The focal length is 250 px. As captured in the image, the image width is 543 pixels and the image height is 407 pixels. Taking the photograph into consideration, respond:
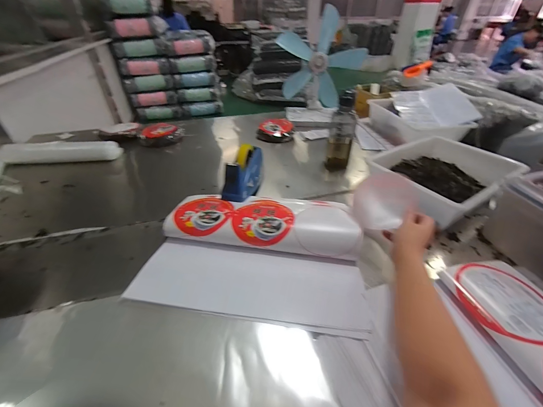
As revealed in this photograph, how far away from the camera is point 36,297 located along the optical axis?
0.552 metres

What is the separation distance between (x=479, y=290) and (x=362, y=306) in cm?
21.0

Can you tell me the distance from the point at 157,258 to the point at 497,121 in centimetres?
125.4

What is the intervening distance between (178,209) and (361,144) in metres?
0.829

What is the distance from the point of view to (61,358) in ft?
1.444

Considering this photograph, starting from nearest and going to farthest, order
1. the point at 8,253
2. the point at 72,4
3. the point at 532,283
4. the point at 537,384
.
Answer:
the point at 537,384 → the point at 532,283 → the point at 8,253 → the point at 72,4

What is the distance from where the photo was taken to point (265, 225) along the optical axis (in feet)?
1.888

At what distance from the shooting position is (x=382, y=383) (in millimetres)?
371

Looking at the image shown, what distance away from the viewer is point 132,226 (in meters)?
0.659

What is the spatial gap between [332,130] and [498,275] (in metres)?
0.596

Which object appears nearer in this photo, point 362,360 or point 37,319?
point 362,360

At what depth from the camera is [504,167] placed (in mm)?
736

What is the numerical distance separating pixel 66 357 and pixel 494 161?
115.0 centimetres

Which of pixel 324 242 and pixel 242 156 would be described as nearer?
pixel 324 242

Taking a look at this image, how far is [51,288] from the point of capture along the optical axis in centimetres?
57.1

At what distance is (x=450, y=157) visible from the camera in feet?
2.817

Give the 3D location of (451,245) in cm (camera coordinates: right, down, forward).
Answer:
(43.5, 10.2, 60.8)

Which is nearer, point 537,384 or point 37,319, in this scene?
point 537,384

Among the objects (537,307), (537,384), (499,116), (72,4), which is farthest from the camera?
(72,4)

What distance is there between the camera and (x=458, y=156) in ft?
2.752

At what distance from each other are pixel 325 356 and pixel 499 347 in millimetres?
272

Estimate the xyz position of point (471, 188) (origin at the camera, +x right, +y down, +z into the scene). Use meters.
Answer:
(0.532, -0.040, 0.668)

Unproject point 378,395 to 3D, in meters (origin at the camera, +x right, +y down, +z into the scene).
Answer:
(0.154, 0.277, 0.363)
